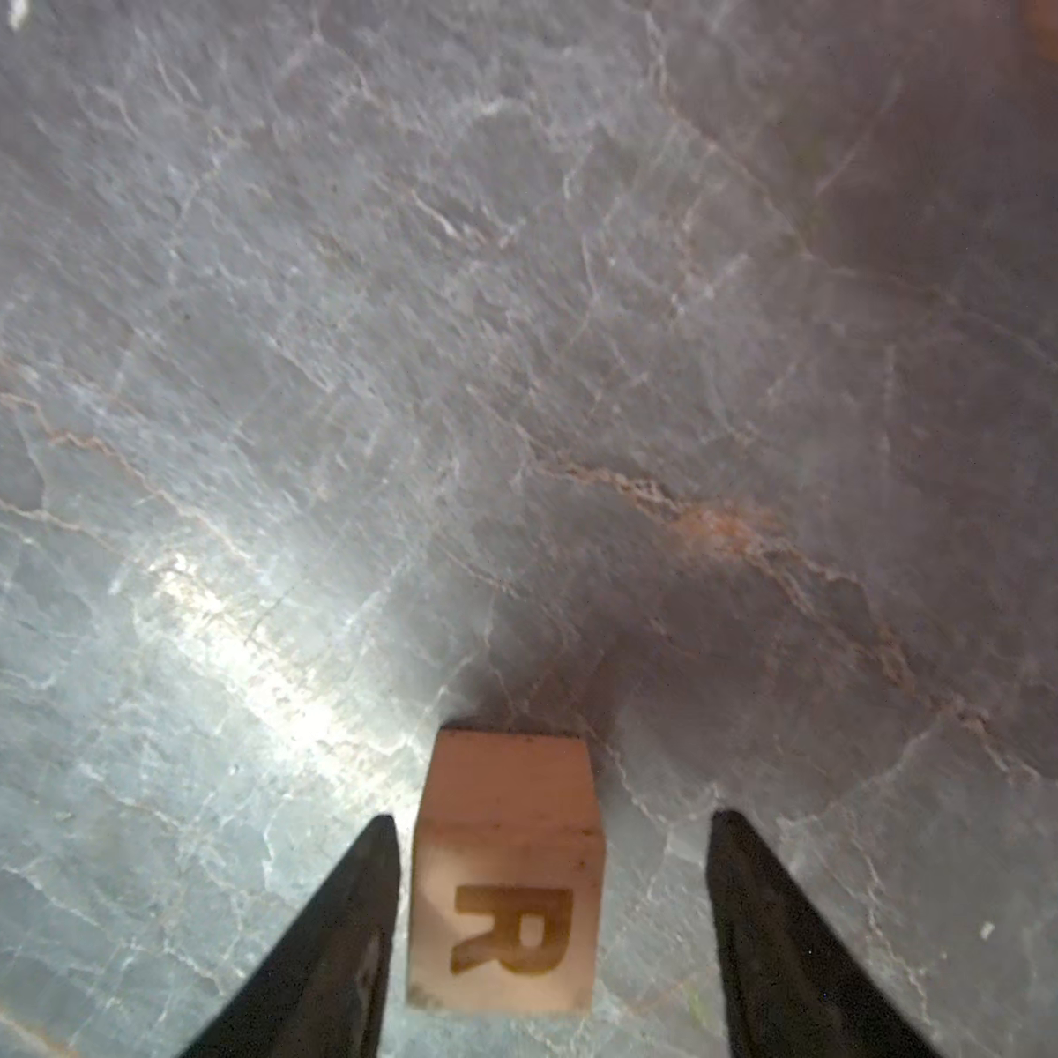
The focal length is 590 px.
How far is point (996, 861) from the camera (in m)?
0.13
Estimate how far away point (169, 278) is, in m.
0.10
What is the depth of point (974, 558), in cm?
11.8
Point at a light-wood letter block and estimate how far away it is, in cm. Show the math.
Position in the image: (508, 846)
Edge pixels: (413, 867), (602, 880)
Span in the image = sqrt((602 - 413)^2 + (880 - 867)^2) = 189 px
Physical span ≈ 2.9 cm
Distance from the camera = focal length * physical span / span in the image = 590 * 2.9 / 189 = 9.1 cm
